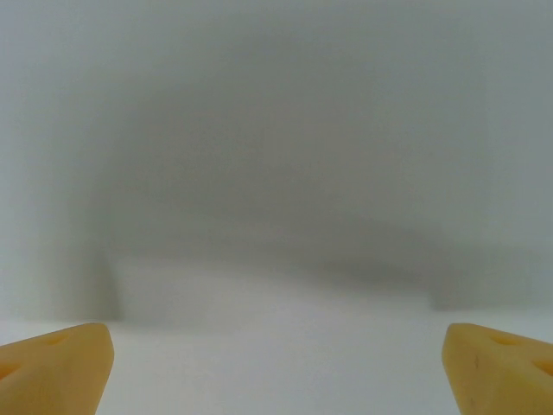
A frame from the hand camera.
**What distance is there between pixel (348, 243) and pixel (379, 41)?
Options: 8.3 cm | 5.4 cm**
5.4 cm

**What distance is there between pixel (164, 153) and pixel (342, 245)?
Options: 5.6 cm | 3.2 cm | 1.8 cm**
5.6 cm

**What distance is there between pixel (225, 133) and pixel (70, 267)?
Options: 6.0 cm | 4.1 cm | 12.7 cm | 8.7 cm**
6.0 cm

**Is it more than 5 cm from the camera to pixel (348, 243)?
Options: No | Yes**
Yes

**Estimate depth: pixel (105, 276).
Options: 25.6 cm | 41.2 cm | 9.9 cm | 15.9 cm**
9.9 cm

